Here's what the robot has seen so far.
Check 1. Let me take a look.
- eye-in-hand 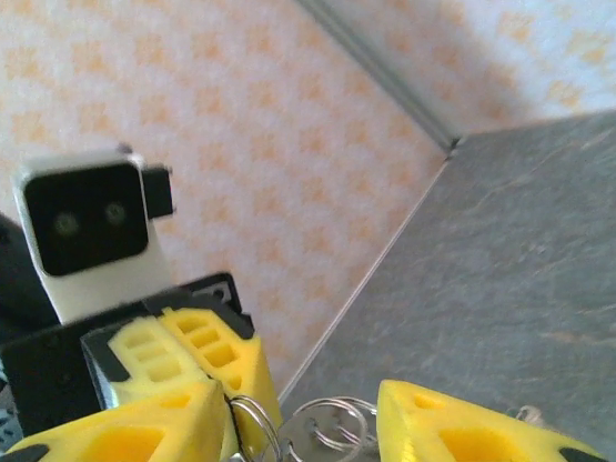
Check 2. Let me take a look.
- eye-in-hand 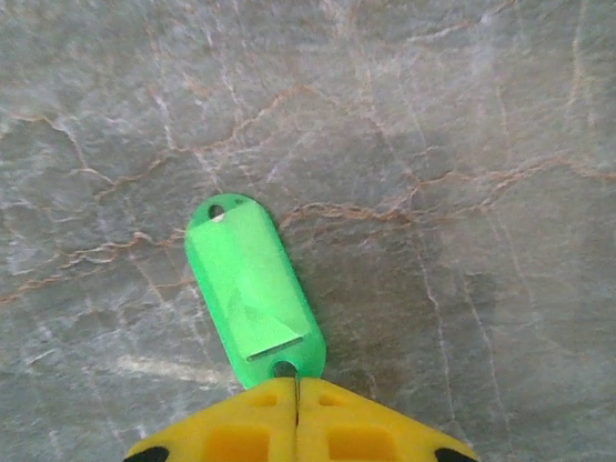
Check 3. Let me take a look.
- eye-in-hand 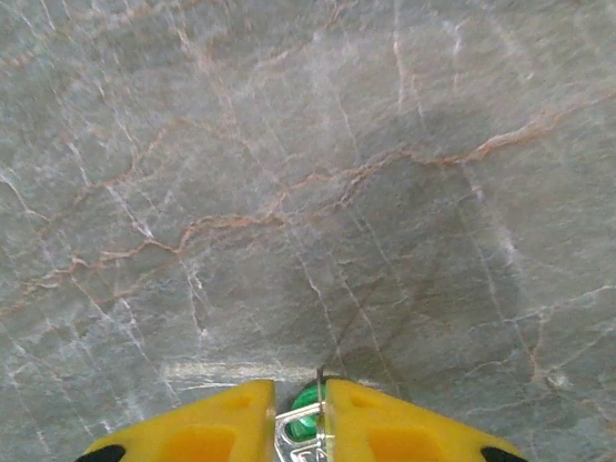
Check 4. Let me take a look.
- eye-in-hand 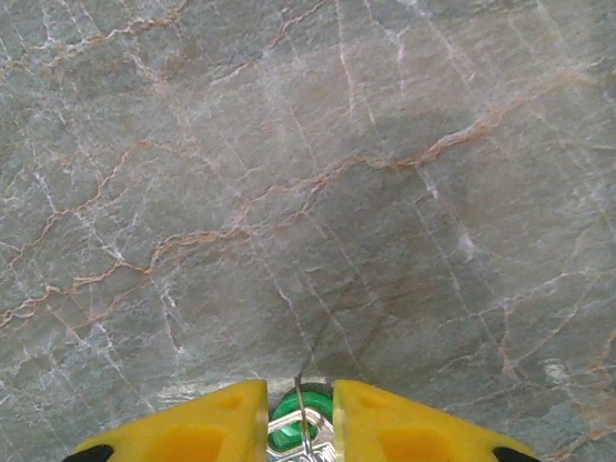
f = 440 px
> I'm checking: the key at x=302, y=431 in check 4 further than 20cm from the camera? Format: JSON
{"result": false}
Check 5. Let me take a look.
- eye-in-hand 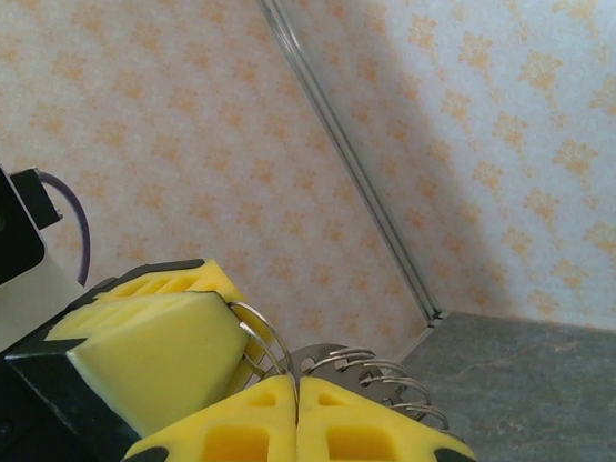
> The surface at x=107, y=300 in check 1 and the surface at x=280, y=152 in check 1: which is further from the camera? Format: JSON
{"result": "surface at x=280, y=152 in check 1"}
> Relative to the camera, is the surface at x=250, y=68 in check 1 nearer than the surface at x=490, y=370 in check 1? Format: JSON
{"result": false}
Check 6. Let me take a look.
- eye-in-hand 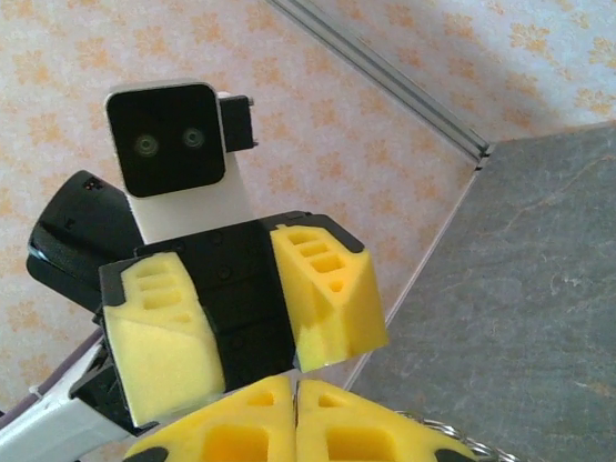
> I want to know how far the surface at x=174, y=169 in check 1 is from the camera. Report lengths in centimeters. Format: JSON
{"result_cm": 74.1}
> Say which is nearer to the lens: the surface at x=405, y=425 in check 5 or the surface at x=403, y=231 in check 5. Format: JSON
{"result": "surface at x=405, y=425 in check 5"}
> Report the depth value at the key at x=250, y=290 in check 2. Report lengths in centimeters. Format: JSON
{"result_cm": 9.8}
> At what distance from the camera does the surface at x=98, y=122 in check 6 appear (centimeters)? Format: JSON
{"result_cm": 70.2}
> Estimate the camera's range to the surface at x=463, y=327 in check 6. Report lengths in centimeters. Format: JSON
{"result_cm": 59.1}
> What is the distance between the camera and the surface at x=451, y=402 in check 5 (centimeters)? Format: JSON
{"result_cm": 69.8}
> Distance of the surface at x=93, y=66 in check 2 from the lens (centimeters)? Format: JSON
{"result_cm": 10.1}
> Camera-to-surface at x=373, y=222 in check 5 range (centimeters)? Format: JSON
{"result_cm": 96.6}
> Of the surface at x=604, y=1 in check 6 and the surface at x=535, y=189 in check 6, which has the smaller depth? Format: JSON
{"result": "surface at x=604, y=1 in check 6"}
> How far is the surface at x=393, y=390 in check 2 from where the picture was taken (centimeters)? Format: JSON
{"result_cm": 9.9}
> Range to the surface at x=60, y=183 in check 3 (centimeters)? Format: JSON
{"result_cm": 11.9}
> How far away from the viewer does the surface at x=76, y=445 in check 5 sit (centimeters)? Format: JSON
{"result_cm": 13.0}
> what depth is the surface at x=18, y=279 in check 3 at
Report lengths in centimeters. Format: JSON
{"result_cm": 12.8}
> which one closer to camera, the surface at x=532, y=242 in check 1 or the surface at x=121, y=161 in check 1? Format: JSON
{"result": "surface at x=121, y=161 in check 1"}
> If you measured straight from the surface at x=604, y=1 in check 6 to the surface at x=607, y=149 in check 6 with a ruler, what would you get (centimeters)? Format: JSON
{"result_cm": 18.9}
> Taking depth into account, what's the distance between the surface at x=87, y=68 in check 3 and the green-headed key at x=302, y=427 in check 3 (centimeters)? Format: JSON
{"result_cm": 10.9}
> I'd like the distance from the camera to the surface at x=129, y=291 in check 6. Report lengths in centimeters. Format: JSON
{"result_cm": 13.1}
